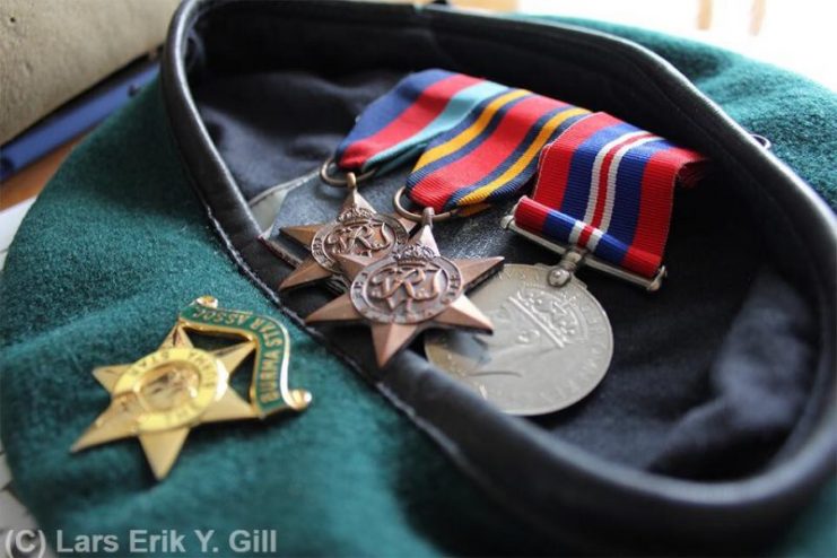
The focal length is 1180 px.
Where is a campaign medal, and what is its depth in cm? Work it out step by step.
Pixel: (582, 228)
Edges: (494, 402), (645, 133)
Span in pixels = √((645 - 494)² + (402 - 133)²) = 308 px
True span ≈ 6.0 cm
Depth = focal length × true span / span in pixels = 1180 × 6.0 / 308 = 23.0 cm
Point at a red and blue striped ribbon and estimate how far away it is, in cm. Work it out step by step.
Pixel: (609, 192)
Edges: (521, 199), (699, 176)
Span in pixels = √((699 - 521)² + (199 - 176)²) = 179 px
True span ≈ 3.6 cm
Depth = focal length × true span / span in pixels = 1180 × 3.6 / 179 = 23.7 cm
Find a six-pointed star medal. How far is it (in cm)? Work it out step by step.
Pixel: (409, 295)
Edges: (305, 320), (502, 261)
Span in pixels = √((502 - 305)² + (320 - 261)²) = 206 px
True span ≈ 3.9 cm
Depth = focal length × true span / span in pixels = 1180 × 3.9 / 206 = 22.3 cm
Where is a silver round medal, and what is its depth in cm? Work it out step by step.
Pixel: (529, 343)
Edges: (427, 357), (610, 332)
Span in pixels = √((610 - 427)² + (357 - 332)²) = 185 px
True span ≈ 3.4 cm
Depth = focal length × true span / span in pixels = 1180 × 3.4 / 185 = 21.7 cm
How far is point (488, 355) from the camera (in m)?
0.218
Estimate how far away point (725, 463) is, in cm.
20.2
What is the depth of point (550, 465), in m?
0.190
